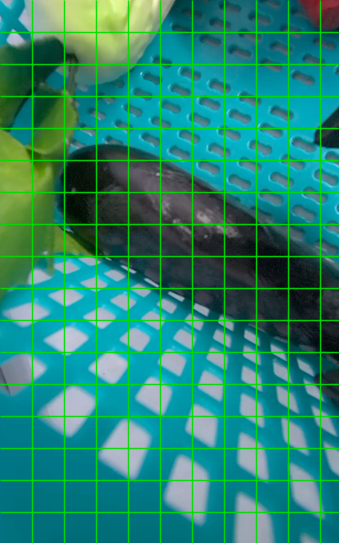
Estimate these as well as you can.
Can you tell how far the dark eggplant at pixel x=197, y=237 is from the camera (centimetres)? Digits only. 9.0
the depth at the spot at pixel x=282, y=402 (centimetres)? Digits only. 7.4
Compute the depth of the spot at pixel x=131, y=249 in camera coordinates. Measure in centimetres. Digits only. 9.6
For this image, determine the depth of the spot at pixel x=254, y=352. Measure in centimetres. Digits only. 9.1
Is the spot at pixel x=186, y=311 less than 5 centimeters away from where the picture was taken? no
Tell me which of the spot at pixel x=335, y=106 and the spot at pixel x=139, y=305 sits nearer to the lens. spot at pixel x=139, y=305
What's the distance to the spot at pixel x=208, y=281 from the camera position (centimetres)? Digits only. 9.4
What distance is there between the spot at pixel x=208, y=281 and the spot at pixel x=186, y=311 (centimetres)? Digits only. 1.3
